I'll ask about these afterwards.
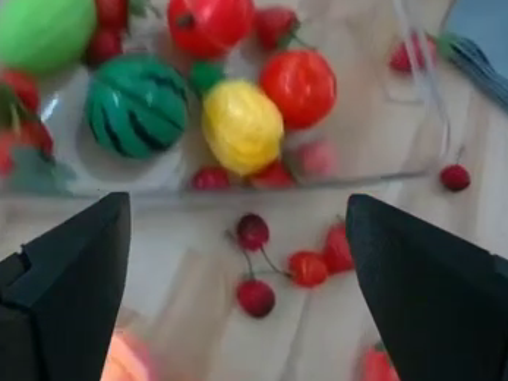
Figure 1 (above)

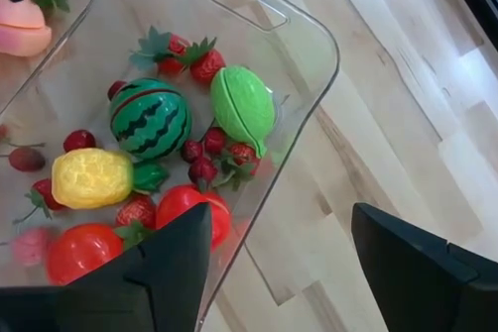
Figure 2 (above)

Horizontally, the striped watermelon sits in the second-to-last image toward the left.
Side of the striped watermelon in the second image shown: left.
